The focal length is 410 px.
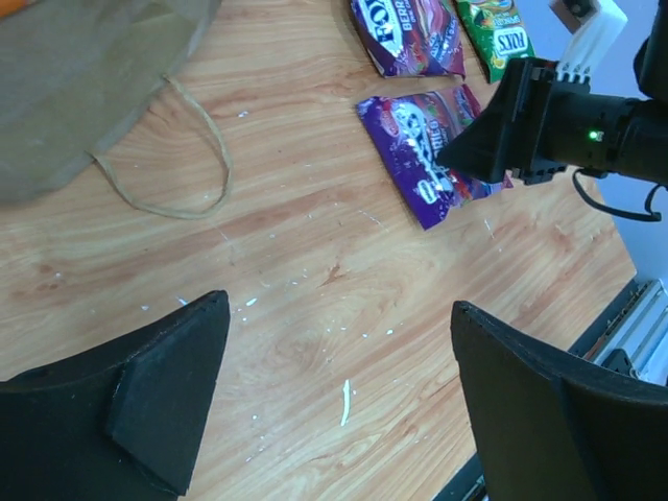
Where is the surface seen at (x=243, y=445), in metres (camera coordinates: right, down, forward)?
(-0.064, 0.126, 0.267)

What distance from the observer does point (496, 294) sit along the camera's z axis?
1.438 ft

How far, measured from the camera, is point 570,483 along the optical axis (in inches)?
2.85

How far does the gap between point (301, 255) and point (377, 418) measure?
144 mm

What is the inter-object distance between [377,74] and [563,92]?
0.183 metres

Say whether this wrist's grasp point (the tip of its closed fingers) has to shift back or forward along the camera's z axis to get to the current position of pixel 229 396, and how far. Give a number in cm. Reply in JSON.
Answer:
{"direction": "forward", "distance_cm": 12.1}

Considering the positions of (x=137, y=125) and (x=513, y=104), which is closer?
(x=137, y=125)

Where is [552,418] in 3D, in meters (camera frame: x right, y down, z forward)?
(0.040, 0.031, 0.077)

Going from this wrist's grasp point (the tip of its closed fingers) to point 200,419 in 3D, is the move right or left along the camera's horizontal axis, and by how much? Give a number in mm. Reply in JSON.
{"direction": "left", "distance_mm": 41}

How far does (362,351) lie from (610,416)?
0.916 feet

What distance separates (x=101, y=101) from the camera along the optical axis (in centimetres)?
26.8

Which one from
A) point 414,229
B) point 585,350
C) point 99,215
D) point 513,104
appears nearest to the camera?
point 99,215

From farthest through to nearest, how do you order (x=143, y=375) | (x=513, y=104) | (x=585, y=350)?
(x=585, y=350) > (x=513, y=104) > (x=143, y=375)

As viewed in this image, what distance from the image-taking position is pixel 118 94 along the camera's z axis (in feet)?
0.897

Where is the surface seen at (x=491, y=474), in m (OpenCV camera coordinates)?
(0.040, 0.059, 0.108)

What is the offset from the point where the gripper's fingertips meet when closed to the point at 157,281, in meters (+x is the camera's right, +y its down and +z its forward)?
(-0.119, -0.001, 0.115)

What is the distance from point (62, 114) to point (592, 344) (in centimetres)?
60.6

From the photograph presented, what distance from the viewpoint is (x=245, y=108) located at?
33.1cm

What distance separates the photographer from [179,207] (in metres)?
0.283

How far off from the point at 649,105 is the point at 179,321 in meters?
0.333

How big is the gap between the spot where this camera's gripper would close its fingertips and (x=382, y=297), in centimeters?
21.2

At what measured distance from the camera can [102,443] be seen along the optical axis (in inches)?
2.85

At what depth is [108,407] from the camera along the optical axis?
0.074 m

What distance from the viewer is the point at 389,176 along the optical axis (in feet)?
1.304

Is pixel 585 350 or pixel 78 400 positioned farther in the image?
pixel 585 350

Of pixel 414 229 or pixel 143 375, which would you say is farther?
pixel 414 229

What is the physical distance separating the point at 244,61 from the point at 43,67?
0.474 feet
